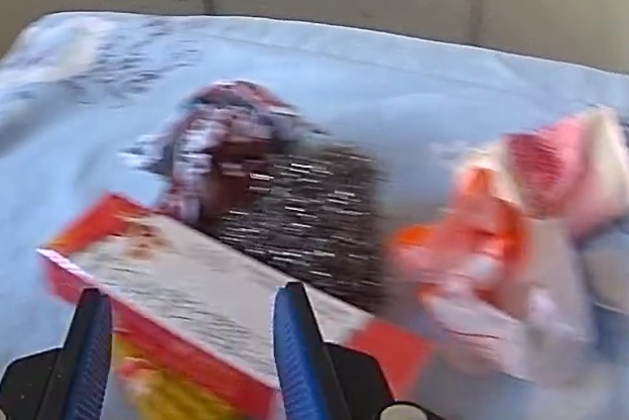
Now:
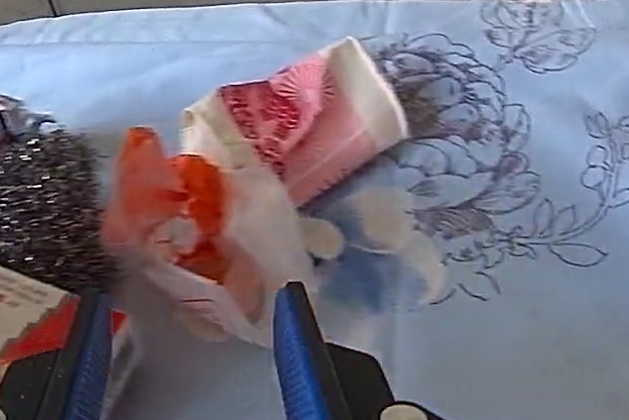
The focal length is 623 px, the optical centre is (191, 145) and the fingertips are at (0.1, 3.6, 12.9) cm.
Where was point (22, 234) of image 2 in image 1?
[310, 247]
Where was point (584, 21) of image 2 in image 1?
out of view
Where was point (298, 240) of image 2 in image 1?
[574, 292]
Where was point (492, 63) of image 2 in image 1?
out of view
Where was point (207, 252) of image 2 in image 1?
[502, 292]
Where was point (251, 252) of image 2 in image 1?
[536, 297]
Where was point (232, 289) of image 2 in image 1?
[525, 330]
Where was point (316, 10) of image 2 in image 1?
[548, 69]
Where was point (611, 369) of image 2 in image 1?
out of view
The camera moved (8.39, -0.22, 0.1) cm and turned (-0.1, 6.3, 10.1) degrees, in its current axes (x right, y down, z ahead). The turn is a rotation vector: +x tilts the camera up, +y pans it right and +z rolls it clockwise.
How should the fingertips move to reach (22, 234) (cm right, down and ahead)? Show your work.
Same point in image 1: (310, 247)
Lens distortion: small
With the camera's turn undone = (310, 247) rotated by (0.1, -6.3, -10.1) degrees = (256, 228)
Parallax in x = 256 - 22 = 234 px
Pixels from centre = 256 - 191 = 65 px
Depth = (focal length × move right - pixels from centre × move ahead) / parallax = (623 × 8.39 - 65 × 0.1) / 234 = (5226.97 - 6.5) / 234 = 5220.47 / 234 = 22.3 cm
Right of the camera ≈ -6.2 cm
Down from the camera ≈ 3.3 cm
From the fingertips = (right, down, depth) - fingertips = (-6.2, 3.3, 22.3) - (0.1, 3.6, 12.9) = (-6.3, -0.3, 9.4) cm
Between the fingers? no
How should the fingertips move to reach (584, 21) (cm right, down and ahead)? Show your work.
Same point in image 1: out of view, so can't triangulate
Estimated depth ≈ 25.5 cm
Right of the camera ≈ 19.1 cm
Down from the camera ≈ -6.0 cm
From the fingertips = (right, down, depth) - fingertips = (19.1, -6.0, 25.5) - (0.1, 3.6, 12.9) = (19.0, -9.6, 12.6) cm
Between the fingers? no
